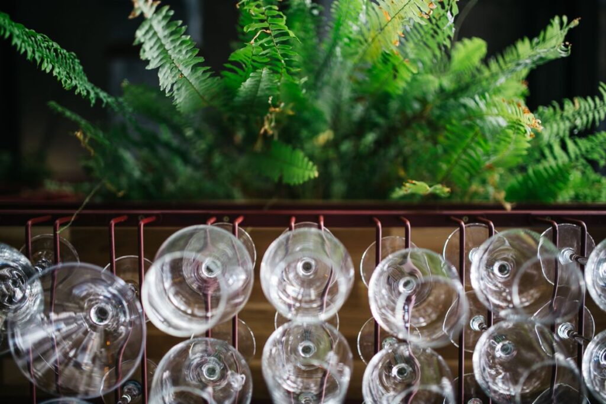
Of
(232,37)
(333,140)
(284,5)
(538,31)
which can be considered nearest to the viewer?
(284,5)

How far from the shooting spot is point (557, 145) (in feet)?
2.39

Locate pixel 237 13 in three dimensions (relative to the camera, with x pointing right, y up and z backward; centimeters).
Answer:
(-28, 80, -163)

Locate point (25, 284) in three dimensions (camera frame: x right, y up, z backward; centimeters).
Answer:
(-39, -12, -54)

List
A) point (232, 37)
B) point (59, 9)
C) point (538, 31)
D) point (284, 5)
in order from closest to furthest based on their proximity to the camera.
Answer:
point (284, 5) < point (538, 31) < point (232, 37) < point (59, 9)

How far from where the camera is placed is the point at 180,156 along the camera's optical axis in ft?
3.12

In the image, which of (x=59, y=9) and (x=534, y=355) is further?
(x=59, y=9)

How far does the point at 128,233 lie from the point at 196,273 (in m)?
0.21

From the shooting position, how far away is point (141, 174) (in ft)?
3.01

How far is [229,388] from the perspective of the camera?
513mm

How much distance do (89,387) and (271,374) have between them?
235 millimetres

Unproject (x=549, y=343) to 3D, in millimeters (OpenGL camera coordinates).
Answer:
(329, -189, -514)

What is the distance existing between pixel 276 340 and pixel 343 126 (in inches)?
21.5

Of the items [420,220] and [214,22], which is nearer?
[420,220]

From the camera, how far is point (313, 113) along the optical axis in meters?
0.77

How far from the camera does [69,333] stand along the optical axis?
1.65ft

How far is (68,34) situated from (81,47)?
83mm

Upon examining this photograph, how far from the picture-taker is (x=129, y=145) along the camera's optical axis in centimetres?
88

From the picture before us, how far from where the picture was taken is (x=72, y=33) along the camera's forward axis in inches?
80.4

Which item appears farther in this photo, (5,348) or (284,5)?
(284,5)

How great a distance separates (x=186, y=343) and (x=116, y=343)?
86 mm

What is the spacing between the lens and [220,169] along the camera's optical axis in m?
0.98

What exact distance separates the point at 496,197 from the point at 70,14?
90.2 inches
